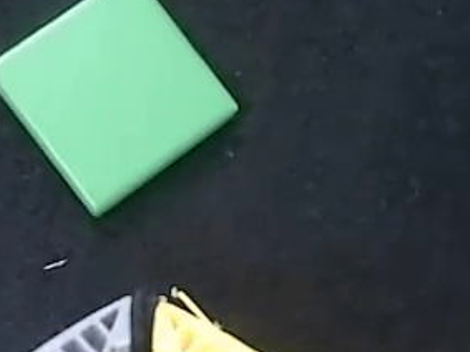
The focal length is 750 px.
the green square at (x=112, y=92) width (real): 1.4 in.
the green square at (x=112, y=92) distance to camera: 5.7 in.
